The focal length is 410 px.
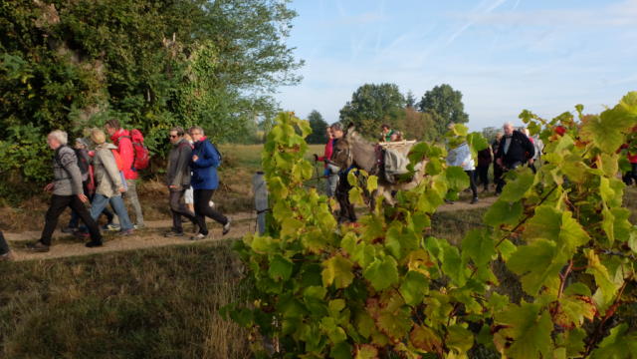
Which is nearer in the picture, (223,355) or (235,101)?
(223,355)

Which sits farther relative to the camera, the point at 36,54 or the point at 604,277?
the point at 36,54

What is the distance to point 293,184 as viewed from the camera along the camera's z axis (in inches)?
89.0

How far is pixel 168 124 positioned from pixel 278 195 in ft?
34.3

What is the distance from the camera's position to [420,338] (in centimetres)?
158

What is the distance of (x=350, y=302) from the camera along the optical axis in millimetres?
1737

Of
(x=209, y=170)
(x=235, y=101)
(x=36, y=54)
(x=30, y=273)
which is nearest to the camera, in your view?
(x=30, y=273)

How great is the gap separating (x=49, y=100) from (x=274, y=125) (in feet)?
33.0

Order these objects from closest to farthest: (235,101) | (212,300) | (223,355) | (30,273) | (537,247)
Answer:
(537,247), (223,355), (212,300), (30,273), (235,101)

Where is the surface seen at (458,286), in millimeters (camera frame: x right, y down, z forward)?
(518, 396, 1532)

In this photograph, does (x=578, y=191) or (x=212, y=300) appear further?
(x=212, y=300)

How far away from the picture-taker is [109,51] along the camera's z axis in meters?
10.7

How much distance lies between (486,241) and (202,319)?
3.25 metres

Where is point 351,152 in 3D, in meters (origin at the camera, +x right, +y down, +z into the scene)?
(0.62, -0.51, 7.71)

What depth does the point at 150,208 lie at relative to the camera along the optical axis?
32.9 feet

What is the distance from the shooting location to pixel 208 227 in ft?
27.9

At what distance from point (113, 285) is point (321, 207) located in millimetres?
3982

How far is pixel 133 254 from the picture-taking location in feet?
20.6

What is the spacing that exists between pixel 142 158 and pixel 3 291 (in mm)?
3942

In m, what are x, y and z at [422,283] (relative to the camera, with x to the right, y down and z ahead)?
(0.37, 0.37, 1.48)

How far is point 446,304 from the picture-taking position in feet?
5.31

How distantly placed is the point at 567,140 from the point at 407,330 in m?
0.86

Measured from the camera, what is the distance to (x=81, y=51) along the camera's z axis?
10688mm
